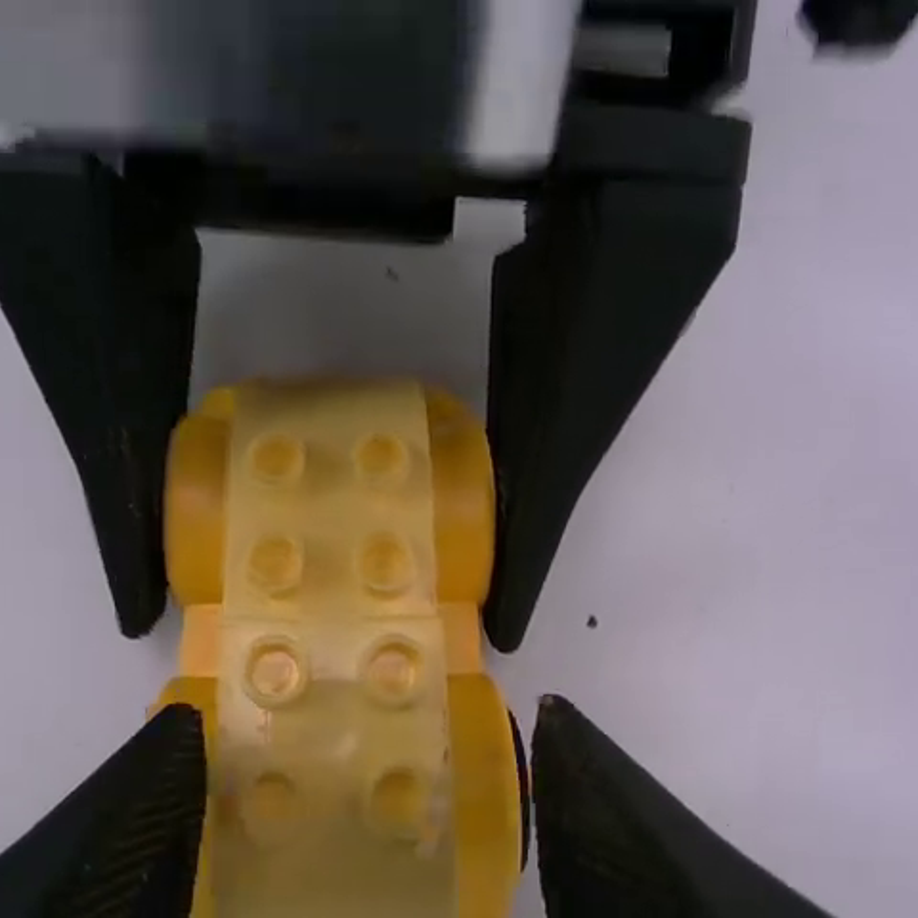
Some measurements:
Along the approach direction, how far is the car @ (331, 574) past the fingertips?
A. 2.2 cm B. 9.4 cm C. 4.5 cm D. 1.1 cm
A
